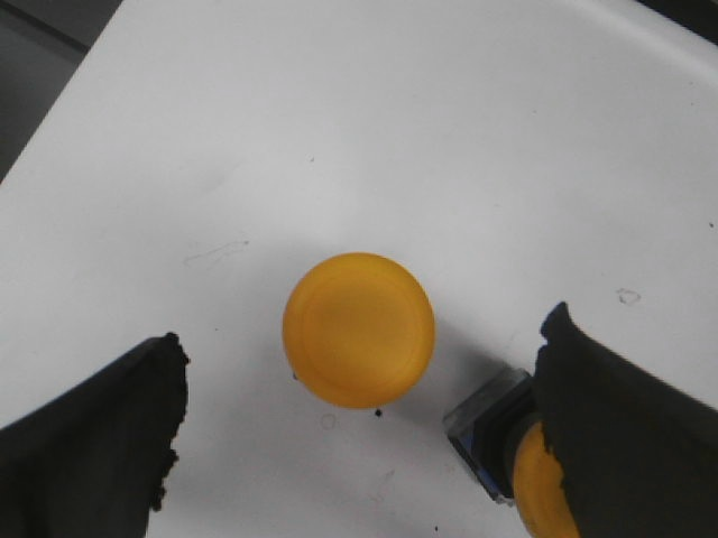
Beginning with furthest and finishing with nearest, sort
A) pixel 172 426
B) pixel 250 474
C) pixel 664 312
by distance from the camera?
pixel 664 312 > pixel 250 474 > pixel 172 426

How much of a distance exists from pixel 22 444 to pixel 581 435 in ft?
0.296

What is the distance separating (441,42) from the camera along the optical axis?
0.230 metres

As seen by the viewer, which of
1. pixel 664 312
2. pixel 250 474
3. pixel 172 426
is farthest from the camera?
pixel 664 312

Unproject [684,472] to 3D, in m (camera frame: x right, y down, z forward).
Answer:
(0.043, 0.030, 0.074)

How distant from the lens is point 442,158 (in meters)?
0.223

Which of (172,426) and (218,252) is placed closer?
(172,426)

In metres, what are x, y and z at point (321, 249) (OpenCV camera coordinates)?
(-0.015, 0.002, 0.214)

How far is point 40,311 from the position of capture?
0.663ft

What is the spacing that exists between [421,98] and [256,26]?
2.88 inches

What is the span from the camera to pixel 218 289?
209 mm

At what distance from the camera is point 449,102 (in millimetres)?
227

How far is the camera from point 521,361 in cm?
21.5

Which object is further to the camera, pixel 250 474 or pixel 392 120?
pixel 392 120

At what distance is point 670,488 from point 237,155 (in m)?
0.181

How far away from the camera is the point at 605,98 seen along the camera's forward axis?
23.2 cm

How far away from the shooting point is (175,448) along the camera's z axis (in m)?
0.200

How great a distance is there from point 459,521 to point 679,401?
0.145m

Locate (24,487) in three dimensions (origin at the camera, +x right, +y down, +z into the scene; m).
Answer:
(-0.041, 0.030, 0.067)

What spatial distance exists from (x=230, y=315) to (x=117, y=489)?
0.118 meters

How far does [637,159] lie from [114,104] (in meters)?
0.211

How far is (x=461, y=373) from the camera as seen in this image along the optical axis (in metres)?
0.212

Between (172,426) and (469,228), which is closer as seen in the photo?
(172,426)
